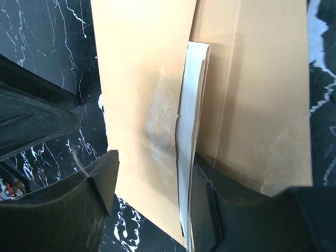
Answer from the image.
1. Left or right: where is the envelope seen at (x=260, y=94) relative to the jaws?
right
2. How far does the letter seen at (x=191, y=104) sit to either side of the jaws in inches?
right 1.0 inches
3. Along the approach vector, what's the offset from the TCP to the envelope seen at (x=260, y=94) in inches?
0.4 inches
4. What's the depth of the letter seen at (x=191, y=104) in this frame in inches?
5.5 inches
